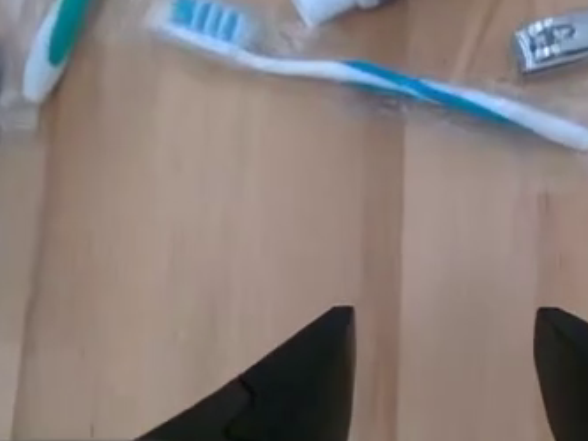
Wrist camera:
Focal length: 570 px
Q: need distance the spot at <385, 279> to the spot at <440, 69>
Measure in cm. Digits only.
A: 7.7
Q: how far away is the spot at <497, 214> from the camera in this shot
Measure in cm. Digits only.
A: 18.5
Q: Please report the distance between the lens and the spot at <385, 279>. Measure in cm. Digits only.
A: 19.2
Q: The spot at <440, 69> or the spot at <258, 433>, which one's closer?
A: spot at <258, 433>
